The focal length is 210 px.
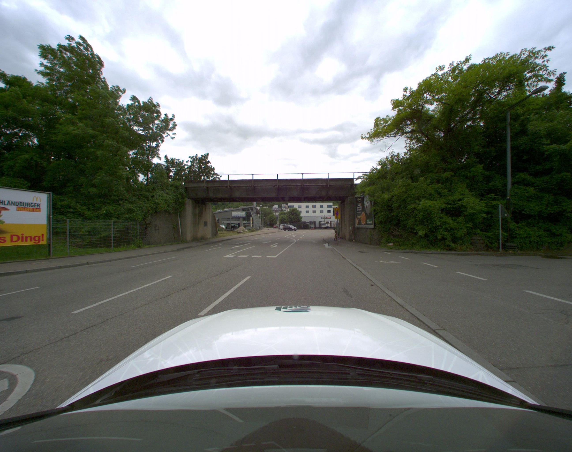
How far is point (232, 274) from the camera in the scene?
7070 mm

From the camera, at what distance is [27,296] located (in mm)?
5094

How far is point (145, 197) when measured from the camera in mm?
18256

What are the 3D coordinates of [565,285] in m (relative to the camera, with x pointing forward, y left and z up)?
(4.95, -6.38, -1.38)

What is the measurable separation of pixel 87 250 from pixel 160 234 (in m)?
5.17

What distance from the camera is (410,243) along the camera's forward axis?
43.1 feet

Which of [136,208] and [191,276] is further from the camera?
[136,208]

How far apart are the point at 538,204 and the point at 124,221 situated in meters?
26.4

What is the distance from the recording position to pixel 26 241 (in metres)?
10.2

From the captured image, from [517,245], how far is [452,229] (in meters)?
3.35

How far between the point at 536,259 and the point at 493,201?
14.2 ft

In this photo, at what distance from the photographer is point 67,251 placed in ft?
42.7

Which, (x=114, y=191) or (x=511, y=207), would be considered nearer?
(x=511, y=207)

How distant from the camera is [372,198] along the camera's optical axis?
586 inches

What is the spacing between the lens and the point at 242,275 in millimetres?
6795

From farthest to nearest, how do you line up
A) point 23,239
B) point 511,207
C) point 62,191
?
point 62,191
point 511,207
point 23,239

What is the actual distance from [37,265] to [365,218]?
18888mm

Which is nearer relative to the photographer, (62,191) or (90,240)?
(90,240)

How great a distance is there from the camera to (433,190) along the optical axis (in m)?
13.1

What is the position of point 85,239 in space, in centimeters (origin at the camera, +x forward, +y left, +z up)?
(1453, 1386, -97)

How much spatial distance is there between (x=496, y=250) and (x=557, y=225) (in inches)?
144

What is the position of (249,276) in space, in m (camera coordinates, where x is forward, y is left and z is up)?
(6.84, 1.30, -1.62)

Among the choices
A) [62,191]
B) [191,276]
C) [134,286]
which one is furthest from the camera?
[62,191]
